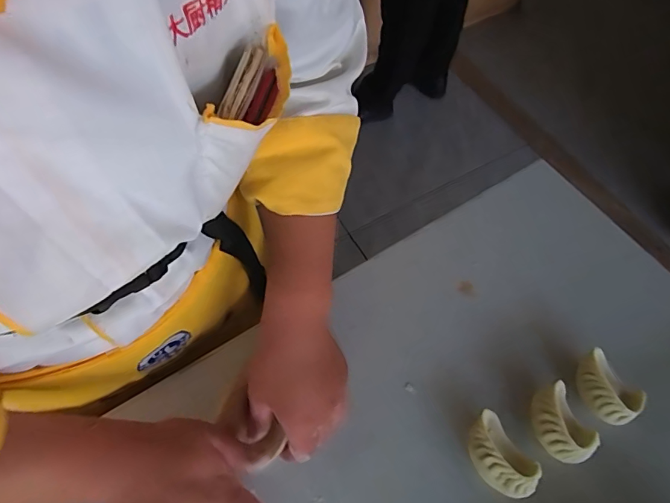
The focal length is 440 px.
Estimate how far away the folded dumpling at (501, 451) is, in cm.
38.3
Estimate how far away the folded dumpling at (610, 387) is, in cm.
40.9
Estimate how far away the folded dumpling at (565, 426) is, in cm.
39.4
